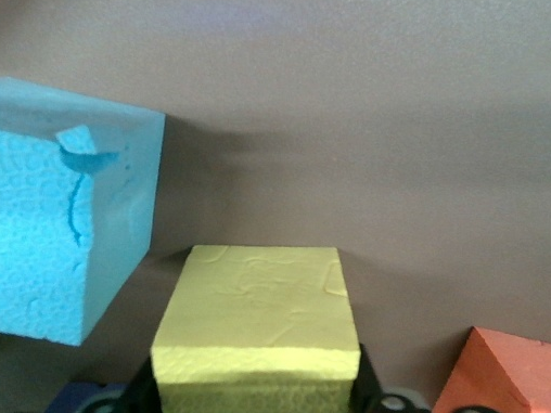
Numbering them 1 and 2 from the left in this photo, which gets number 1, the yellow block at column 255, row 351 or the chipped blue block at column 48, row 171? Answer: the chipped blue block
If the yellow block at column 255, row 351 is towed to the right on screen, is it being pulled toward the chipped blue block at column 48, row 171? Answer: no
